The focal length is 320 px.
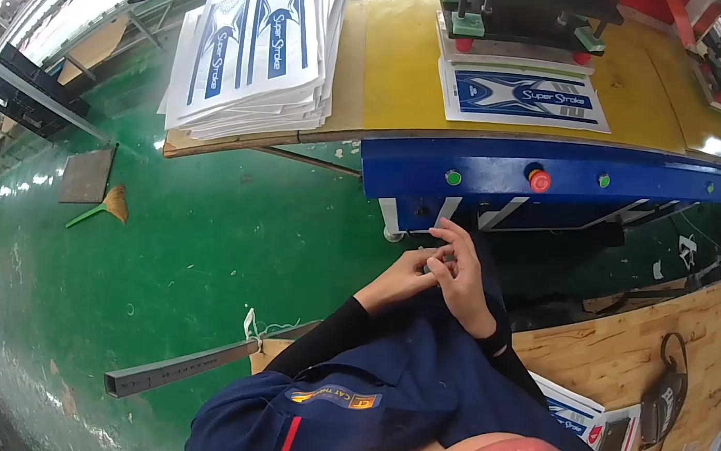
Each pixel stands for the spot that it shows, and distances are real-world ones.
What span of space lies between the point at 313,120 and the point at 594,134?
497mm

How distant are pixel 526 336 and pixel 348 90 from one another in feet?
2.114

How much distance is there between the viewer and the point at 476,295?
0.399 m

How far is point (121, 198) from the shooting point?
5.656ft

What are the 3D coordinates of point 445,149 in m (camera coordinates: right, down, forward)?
(0.138, -0.123, 0.498)

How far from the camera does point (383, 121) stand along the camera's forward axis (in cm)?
49.4

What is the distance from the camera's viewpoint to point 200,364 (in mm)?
464

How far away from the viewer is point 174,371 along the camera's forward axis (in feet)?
1.273

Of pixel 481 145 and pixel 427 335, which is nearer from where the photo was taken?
pixel 427 335

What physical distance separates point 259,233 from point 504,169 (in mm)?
1304

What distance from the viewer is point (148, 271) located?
5.282ft

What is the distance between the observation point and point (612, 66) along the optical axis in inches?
17.95

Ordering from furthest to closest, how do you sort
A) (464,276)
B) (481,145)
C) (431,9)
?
1. (431,9)
2. (481,145)
3. (464,276)

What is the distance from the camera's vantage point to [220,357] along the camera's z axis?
0.535 meters

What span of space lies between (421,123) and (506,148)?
15.2cm

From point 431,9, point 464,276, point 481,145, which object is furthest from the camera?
point 431,9

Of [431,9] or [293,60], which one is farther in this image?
[431,9]

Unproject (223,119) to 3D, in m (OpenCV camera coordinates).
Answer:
(-0.207, -0.160, 0.431)

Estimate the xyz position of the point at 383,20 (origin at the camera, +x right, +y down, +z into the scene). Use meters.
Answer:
(0.045, -0.410, 0.544)

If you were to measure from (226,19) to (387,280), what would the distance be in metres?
0.538

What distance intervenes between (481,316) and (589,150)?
380 millimetres

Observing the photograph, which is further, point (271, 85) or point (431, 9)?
point (431, 9)

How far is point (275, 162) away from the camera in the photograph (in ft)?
5.404
